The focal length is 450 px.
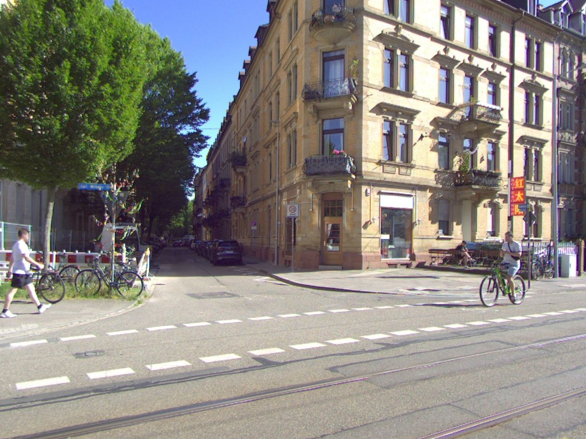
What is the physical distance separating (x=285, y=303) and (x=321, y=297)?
1196 mm

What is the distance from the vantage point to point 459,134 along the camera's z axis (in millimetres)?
28047

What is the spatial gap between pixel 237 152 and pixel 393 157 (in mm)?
21386

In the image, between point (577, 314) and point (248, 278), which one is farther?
point (248, 278)

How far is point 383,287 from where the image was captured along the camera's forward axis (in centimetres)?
1433

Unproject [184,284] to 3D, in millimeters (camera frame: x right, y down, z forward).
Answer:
(-3289, 1895, 13373)

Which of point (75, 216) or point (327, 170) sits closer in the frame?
point (327, 170)

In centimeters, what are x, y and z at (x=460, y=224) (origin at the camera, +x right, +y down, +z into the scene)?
(1024, 31, 2939)

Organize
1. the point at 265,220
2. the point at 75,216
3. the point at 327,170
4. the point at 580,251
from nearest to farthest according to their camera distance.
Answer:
1. the point at 327,170
2. the point at 580,251
3. the point at 265,220
4. the point at 75,216

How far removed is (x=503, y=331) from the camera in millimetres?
7502

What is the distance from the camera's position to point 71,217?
3610 cm

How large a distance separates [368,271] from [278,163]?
12.1m

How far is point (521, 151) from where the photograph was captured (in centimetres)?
3207

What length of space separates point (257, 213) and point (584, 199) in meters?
24.7

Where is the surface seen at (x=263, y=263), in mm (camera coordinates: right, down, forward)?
(-1554, 2202, 23452)

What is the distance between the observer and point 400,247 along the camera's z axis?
25.0 m

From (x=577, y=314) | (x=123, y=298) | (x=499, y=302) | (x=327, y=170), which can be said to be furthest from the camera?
(x=327, y=170)

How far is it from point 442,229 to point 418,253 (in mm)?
2626

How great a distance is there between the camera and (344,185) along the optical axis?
75.5 feet

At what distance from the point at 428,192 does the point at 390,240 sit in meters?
3.28

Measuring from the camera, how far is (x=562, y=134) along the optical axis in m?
35.1

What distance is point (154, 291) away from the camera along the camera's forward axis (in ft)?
38.7

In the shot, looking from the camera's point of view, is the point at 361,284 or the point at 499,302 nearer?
the point at 499,302
